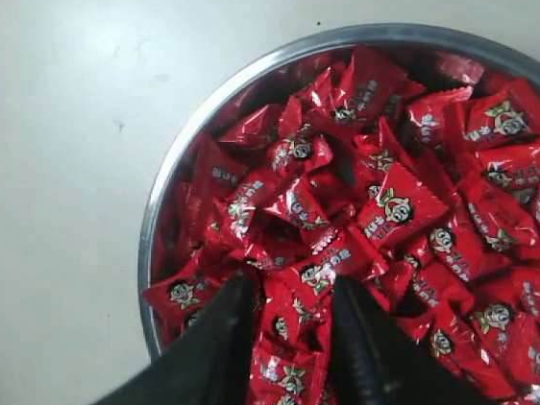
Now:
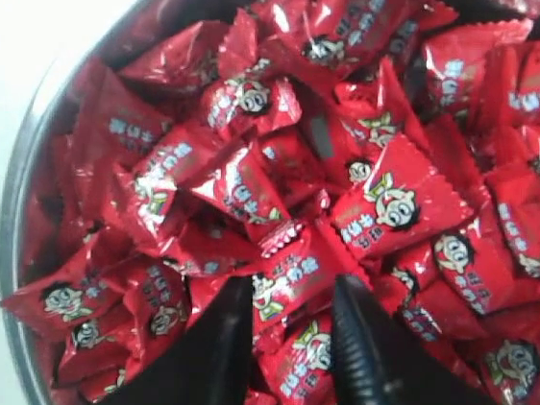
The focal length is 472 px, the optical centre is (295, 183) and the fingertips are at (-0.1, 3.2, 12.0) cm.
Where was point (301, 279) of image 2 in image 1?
[340, 263]
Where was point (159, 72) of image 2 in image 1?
[240, 137]
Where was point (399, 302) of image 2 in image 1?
[409, 278]
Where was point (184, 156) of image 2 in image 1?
[258, 188]
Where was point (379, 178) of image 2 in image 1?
[385, 191]
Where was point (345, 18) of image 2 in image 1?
[354, 96]
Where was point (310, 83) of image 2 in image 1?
[337, 136]
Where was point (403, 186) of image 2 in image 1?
[401, 195]
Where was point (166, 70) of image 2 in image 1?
[245, 136]
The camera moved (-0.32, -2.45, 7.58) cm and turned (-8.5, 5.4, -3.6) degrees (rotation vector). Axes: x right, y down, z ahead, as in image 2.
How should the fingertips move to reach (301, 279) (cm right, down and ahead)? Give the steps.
Match in image 1: (340, 263)
Lens distortion: small
Corrected for the turn = (340, 263) rotated by (8.5, -5.4, 3.6) degrees = (292, 193)
Parallax in y = 193 - 279 = -86 px
Pixels from centre = 193 - 183 = 10 px
Depth = (focal length * move down - pixels from centre * move ahead) / parallax = (472 * (-2.45) - 10 * 7.58) / (-86) = (-1156.4 - 75.8) / (-86) = -1232.2 / (-86) = 14.3 cm
Right of the camera = (x - centre x) * depth / focal length = (301 - 295) * 14.3 / 472 = 0.2 cm
Down from the camera = (y - centre y) * depth / focal length = (279 - 183) * 14.3 / 472 = 2.9 cm
From the fingertips = (right, down, depth) - fingertips = (0.2, 2.9, 14.3) - (-0.1, 3.2, 12.0) = (0.3, -0.3, 2.3) cm
Is that point where the fingertips would close? no
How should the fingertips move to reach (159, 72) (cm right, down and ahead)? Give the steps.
Match in image 1: (240, 137)
Lens distortion: small
Corrected for the turn = (240, 137) rotated by (8.5, -5.4, 3.6) degrees = (198, 58)
Parallax in x = 198 - 159 = 39 px
Pixels from centre = 198 - 295 = -97 px
Depth = (focal length * move right - pixels from centre * move ahead) / parallax = (472 * (-0.32) - (-97) * 7.58) / 39 = (-151.04 - (-735.26)) / 39 = 584.22 / 39 = 15.0 cm
Right of the camera = (x - centre x) * depth / focal length = (159 - 295) * 15.0 / 472 = -4.3 cm
Down from the camera = (y - centre y) * depth / focal length = (72 - 183) * 15.0 / 472 = -3.5 cm
From the fingertips = (right, down, depth) - fingertips = (-4.3, -3.5, 15.0) - (-0.1, 3.2, 12.0) = (-4.2, -6.7, 3.0) cm
Is that point where the fingertips would close? no
